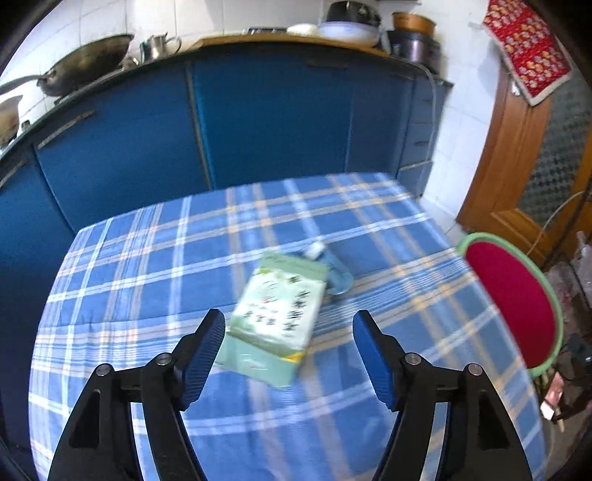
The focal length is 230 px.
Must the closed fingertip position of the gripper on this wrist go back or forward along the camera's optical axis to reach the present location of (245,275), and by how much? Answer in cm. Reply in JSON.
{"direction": "forward", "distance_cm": 8.0}

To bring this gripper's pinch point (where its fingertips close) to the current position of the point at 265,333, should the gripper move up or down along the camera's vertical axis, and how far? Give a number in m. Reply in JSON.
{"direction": "down", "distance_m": 0.019}

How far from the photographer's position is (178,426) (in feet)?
0.141

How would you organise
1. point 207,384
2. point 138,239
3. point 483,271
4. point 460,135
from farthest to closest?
point 460,135 → point 483,271 → point 138,239 → point 207,384

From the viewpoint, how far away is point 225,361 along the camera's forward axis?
146 mm

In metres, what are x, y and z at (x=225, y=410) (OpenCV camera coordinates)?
(-0.046, 0.110, 0.127)

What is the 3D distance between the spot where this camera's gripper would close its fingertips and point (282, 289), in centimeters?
3.9

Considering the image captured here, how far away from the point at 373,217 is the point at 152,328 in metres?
0.268

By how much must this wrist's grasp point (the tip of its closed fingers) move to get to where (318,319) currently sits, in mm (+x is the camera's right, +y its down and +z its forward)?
(22, 19, 46)

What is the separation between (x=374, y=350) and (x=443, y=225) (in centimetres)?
134.2

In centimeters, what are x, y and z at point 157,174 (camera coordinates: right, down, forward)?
(-29.7, -17.5, 42.4)

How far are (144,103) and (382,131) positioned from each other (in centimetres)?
78.6

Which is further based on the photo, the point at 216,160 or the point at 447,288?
the point at 216,160

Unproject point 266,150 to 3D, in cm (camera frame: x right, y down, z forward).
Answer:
(-6.4, -26.6, 54.6)

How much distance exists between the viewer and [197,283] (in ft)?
0.668

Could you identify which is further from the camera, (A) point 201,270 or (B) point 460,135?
(B) point 460,135

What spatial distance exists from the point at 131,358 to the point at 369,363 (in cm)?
18.9

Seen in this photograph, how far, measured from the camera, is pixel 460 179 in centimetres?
101.4

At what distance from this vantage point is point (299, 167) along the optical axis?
64.4 cm

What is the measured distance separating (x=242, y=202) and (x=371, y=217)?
167mm

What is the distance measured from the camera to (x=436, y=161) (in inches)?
43.02

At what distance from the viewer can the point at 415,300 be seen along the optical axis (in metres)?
0.183

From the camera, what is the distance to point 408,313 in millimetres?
174

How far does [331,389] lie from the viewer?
13.8 centimetres

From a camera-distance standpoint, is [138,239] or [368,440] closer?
[368,440]

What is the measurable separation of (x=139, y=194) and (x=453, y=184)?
1488 millimetres

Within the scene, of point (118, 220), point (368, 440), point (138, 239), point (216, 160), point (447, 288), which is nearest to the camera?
point (368, 440)
